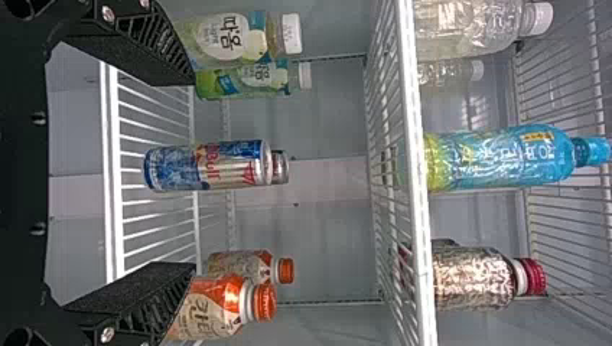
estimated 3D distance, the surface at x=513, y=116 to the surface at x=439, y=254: 40.4 centimeters
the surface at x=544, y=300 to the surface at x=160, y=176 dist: 62.0 centimeters
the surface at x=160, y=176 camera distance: 33.3 centimeters
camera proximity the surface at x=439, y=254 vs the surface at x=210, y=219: the surface at x=439, y=254
